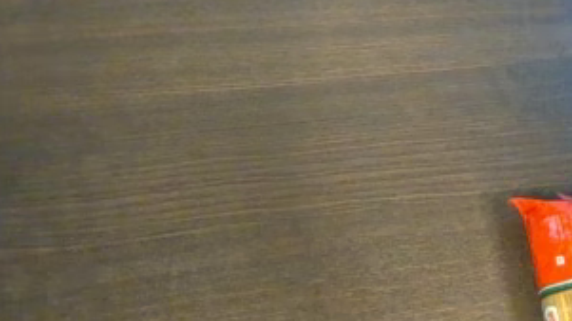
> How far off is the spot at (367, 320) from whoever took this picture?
14.4 inches
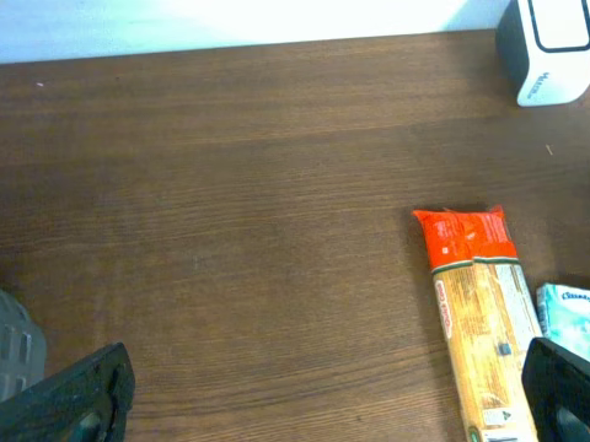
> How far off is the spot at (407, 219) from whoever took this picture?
16.1 inches
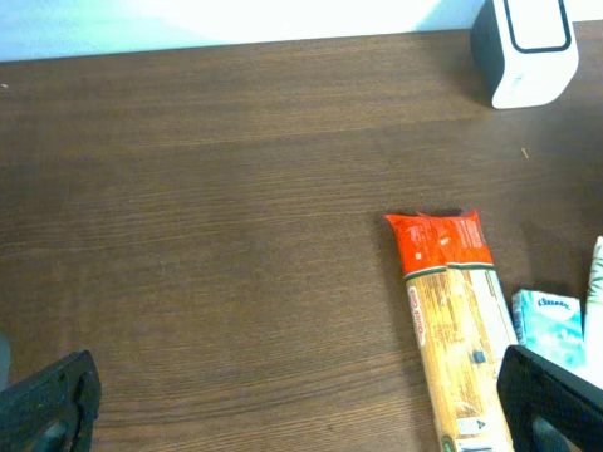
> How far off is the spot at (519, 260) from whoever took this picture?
16.1 inches
